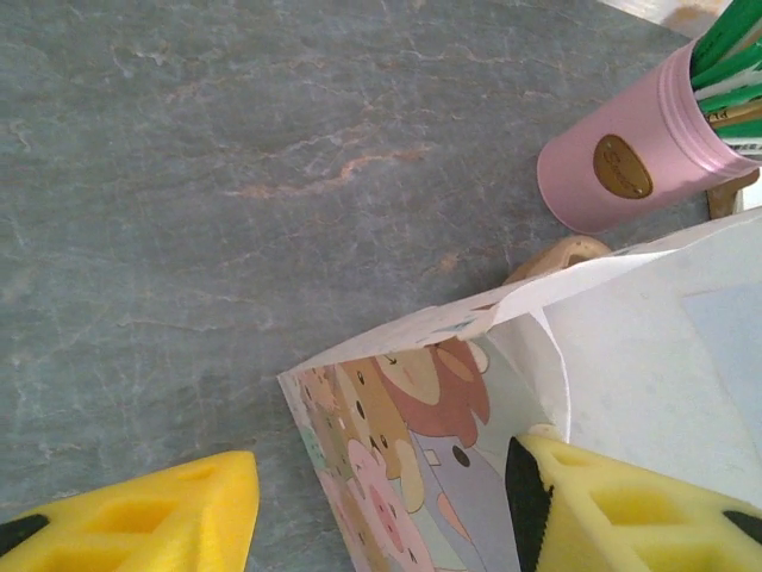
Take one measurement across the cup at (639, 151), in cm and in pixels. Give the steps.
Physical size ≈ 14.8 cm
Edge pixels: (547, 204), (702, 117)
Size in pixels = √((702 − 547)² + (204 − 117)²) = 178 px
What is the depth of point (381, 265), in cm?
37.6
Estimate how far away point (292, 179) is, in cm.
36.6
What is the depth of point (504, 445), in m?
0.100
